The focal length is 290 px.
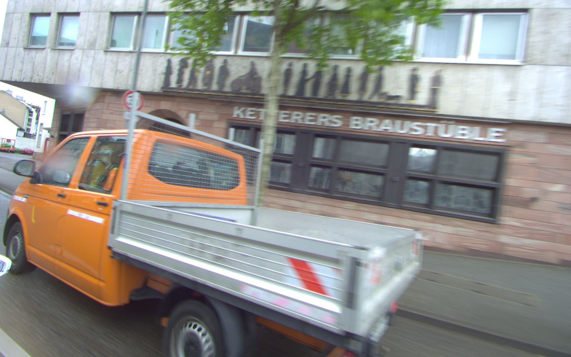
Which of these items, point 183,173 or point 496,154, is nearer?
point 183,173

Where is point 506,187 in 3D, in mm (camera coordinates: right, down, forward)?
(6524, 20, 8714)

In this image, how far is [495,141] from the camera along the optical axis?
28.7ft

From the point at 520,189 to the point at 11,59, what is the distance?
69.9ft

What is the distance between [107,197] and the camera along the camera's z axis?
283cm

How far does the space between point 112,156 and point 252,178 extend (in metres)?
1.48

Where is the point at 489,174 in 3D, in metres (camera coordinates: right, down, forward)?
(6.29, -0.37, 9.13)

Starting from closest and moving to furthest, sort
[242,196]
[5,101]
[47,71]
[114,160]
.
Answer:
[114,160]
[242,196]
[47,71]
[5,101]

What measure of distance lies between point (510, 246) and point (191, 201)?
954 cm

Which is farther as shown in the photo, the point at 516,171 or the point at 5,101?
the point at 5,101

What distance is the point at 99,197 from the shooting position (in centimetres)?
283

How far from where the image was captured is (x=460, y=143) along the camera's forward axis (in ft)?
29.8

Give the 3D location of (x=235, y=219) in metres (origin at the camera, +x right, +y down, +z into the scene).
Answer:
(-0.58, 0.36, 3.37)

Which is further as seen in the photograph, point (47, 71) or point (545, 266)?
point (47, 71)

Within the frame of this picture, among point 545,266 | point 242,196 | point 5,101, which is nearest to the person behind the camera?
point 242,196

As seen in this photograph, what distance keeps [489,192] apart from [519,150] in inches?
56.0

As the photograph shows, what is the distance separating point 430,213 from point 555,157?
12.0 ft

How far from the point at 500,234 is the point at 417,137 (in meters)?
3.63

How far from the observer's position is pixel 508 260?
8531 millimetres

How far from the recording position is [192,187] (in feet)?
9.12

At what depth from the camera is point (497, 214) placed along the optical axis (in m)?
8.69

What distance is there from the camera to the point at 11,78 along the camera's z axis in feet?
45.1

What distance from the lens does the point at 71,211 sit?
306 centimetres
